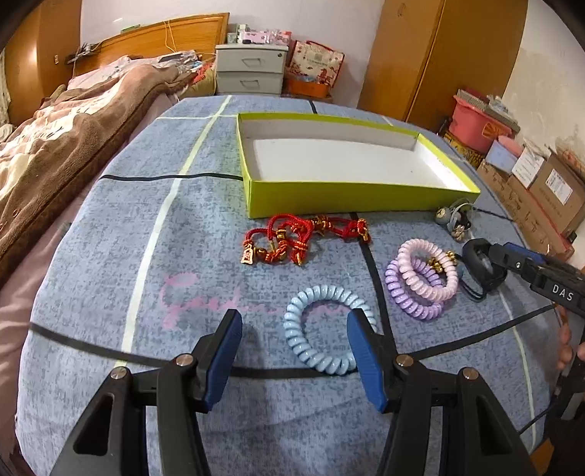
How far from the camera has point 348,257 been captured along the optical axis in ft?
0.544

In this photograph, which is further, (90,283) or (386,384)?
(90,283)

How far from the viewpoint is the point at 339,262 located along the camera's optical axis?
0.530 feet

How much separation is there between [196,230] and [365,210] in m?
0.138

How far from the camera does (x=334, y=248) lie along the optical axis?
170 mm

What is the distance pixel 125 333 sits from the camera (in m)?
0.102

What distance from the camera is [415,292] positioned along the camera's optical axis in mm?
152

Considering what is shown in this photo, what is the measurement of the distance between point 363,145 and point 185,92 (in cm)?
95.1

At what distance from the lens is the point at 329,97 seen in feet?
4.800

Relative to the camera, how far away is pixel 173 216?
0.166m

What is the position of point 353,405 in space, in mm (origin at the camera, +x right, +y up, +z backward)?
(31, -84, -95)

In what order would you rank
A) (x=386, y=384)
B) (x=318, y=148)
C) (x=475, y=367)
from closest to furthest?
(x=386, y=384) < (x=475, y=367) < (x=318, y=148)

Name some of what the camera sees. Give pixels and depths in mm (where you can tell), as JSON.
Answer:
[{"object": "light blue coil hair tie", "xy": [316, 296]}, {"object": "purple coil tie", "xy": [404, 301]}, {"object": "empty green box", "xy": [335, 198], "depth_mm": 178}, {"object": "brown blanket", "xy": [47, 150]}, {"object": "blue-grey checked cloth", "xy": [105, 257], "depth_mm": 130}]

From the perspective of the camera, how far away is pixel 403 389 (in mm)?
59

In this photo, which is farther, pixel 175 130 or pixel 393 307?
pixel 175 130

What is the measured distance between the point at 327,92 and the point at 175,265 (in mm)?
1674

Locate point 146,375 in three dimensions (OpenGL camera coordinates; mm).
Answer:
(-55, -50, -65)

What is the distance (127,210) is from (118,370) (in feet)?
0.470
